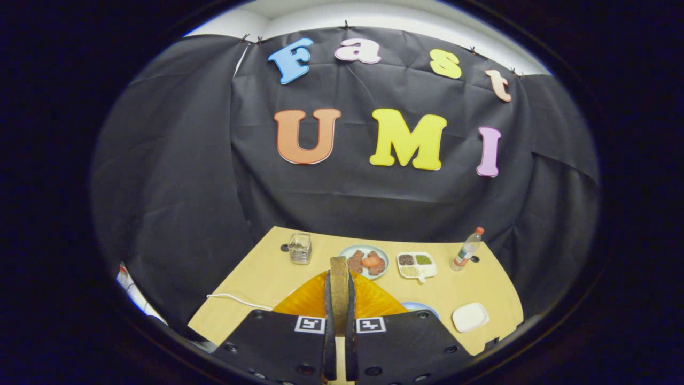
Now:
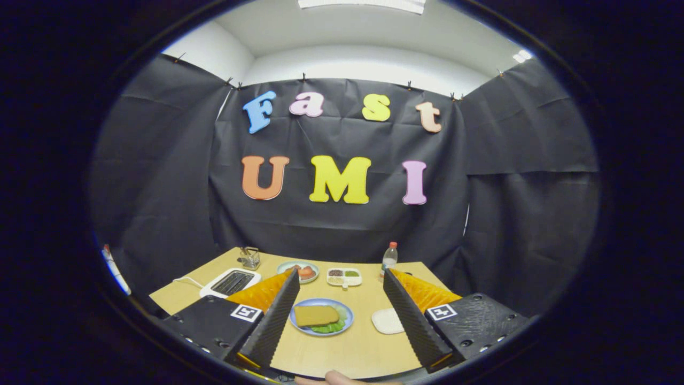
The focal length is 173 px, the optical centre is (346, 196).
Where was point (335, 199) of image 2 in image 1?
[403, 163]
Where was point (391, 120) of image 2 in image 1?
[463, 79]
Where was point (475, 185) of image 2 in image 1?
[538, 164]
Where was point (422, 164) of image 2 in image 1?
[497, 133]
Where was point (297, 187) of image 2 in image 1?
[353, 148]
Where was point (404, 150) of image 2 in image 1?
[479, 114]
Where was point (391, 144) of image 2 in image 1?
[465, 106]
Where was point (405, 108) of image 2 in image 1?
[474, 71]
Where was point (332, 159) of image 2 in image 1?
[399, 113]
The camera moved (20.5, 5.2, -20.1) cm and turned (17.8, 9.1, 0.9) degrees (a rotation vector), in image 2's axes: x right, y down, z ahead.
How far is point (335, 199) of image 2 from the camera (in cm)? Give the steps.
Same point in image 1: (403, 163)
Lens distortion: too large to triangulate
Depth by eye ≈ 101.0 cm
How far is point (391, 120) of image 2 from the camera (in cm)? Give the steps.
Same point in image 1: (463, 79)
Lens distortion: too large to triangulate
Depth by eye ≈ 100.9 cm
